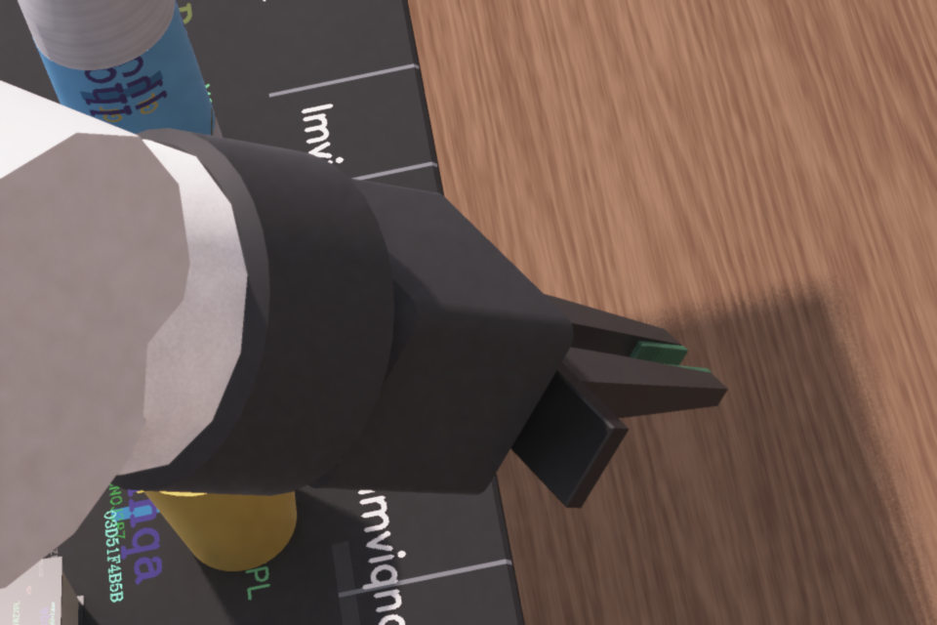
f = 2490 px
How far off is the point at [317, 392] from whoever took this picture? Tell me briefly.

That's 0.493 metres.

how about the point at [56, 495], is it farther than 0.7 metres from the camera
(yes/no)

no

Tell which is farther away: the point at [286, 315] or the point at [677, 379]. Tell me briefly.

The point at [677, 379] is farther.

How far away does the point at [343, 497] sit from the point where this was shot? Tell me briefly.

Depth: 1.008 metres.

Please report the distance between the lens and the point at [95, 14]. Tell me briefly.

I'd say 0.981 metres.

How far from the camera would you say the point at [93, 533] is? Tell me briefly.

Roughly 1.015 metres.

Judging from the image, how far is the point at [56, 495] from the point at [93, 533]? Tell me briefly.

Straight line: 0.569 metres.

